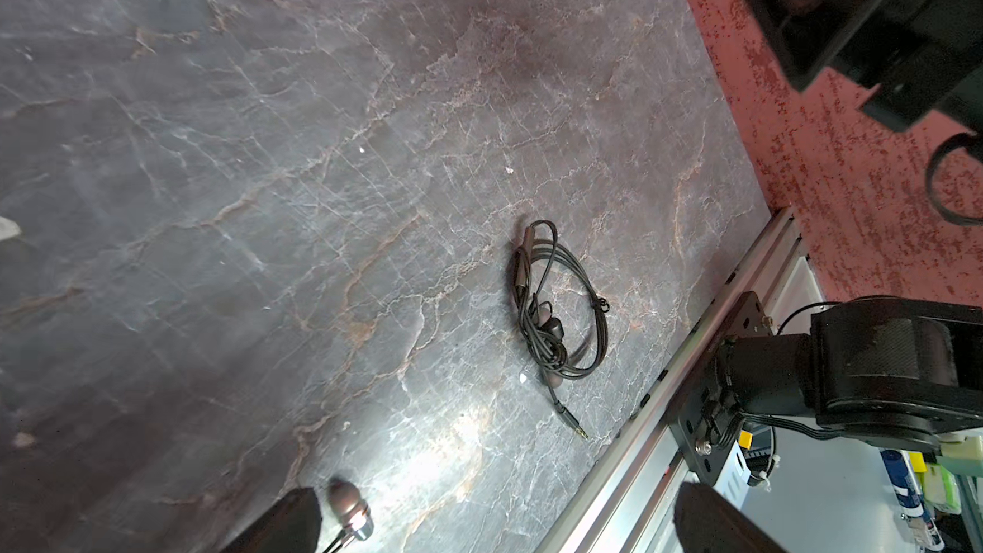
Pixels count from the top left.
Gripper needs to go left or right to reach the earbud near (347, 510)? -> left
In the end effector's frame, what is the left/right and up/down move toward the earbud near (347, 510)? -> 0.066 metres left, then 0.065 metres down
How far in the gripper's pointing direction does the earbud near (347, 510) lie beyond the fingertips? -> 0.043 metres
